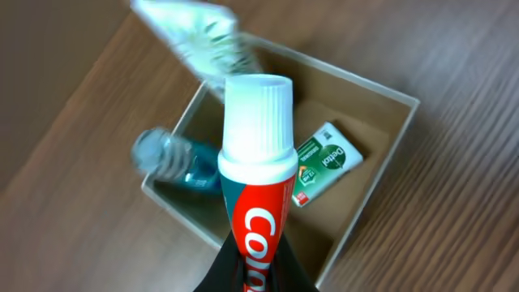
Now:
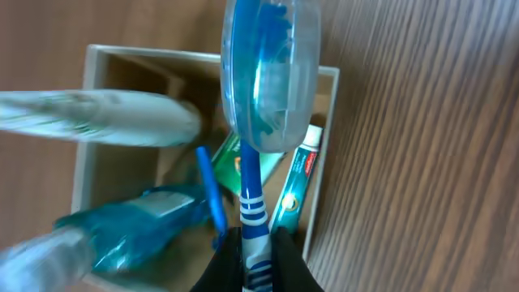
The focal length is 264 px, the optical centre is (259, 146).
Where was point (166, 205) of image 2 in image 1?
hidden
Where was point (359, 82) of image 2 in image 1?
[418, 134]
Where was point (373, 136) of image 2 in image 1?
[417, 180]
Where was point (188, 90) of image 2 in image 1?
hidden
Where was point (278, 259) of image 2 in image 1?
on the gripper
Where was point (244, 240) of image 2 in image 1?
on the gripper
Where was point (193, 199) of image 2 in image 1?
hidden
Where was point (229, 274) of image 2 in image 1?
on the gripper
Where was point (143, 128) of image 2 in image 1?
hidden
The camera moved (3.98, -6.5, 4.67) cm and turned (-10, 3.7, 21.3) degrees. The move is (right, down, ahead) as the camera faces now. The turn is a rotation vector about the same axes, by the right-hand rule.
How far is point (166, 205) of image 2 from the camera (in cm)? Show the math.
Match in image 1: hidden, so can't triangulate
Depth ≈ 21.8 cm
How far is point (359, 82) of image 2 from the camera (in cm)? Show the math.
Match in image 1: (418, 134)
Lens distortion: small
Corrected for the turn = (418, 134) rotated by (10, -3.7, -21.3) degrees = (378, 34)
Parallax in y = 34 - 82 = -48 px
Pixels from centre = 34 - 146 = -112 px
Depth = (focal length * move down - pixels from centre * move ahead) / parallax = (264 * (-6.5) - (-112) * 4.67) / (-48) = (-1716 - (-523.04)) / (-48) = -1192.96 / (-48) = 24.9 cm
